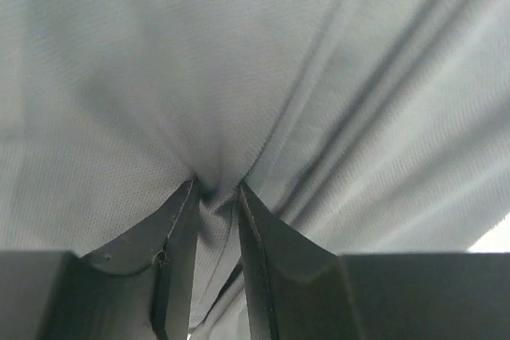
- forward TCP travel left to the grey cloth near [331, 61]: 2.6 centimeters
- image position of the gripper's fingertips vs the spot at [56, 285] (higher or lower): higher
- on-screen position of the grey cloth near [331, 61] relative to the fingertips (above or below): above
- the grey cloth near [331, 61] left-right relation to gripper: right
